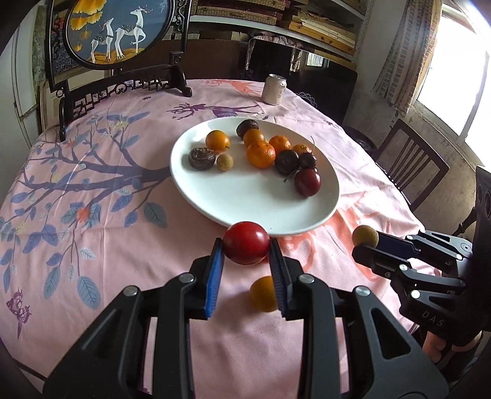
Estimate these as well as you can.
**If the image were displayed upside down on a monitor, which of the orange at pixel (261, 154) or the tomato at pixel (246, 241) would a viewer see further up the screen?**
The tomato

**A graduated filter darkens the photo progressively toward its top edge. Which of the tomato at pixel (246, 241) or the orange at pixel (261, 154) gets darkened more?**
The orange

